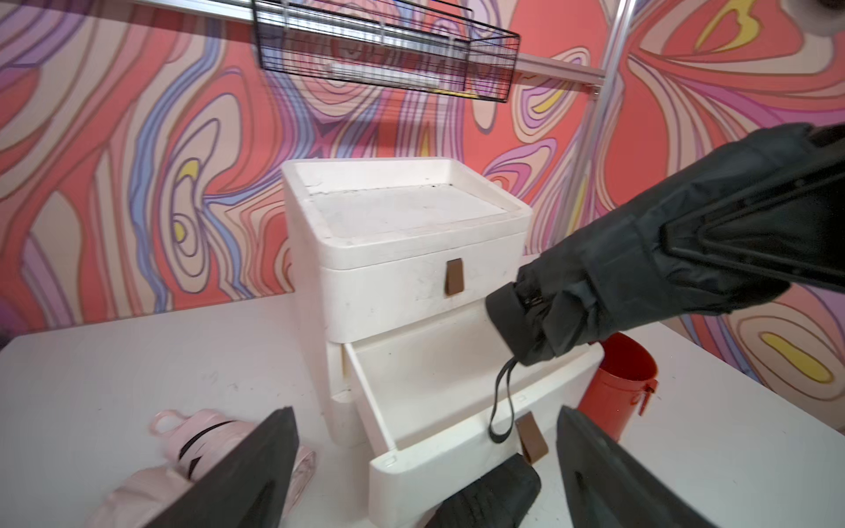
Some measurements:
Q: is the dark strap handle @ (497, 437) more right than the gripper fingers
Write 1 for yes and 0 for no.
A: 1
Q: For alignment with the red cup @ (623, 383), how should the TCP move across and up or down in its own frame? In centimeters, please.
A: Right: 22.9 cm, down: 18.5 cm
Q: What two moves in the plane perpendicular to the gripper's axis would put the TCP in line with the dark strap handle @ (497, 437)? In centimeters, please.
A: Right: 5.8 cm, down: 13.8 cm
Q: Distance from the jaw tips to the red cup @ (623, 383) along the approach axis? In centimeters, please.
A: Roughly 18.0 cm
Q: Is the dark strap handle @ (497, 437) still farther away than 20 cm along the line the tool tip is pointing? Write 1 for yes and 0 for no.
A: 0
